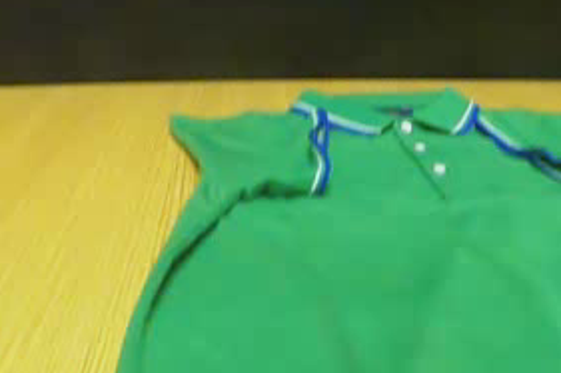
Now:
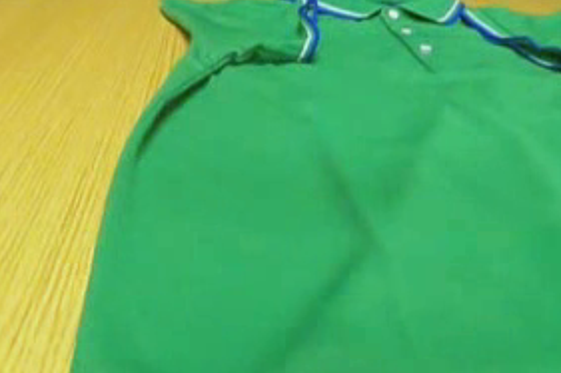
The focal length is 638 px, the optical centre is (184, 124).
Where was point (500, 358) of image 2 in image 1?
out of view
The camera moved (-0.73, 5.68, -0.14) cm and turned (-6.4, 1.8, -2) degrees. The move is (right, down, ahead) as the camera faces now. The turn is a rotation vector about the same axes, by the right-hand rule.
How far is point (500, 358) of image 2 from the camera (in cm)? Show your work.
Match in image 1: out of view, so can't triangulate
Depth by eye ≈ 14.6 cm
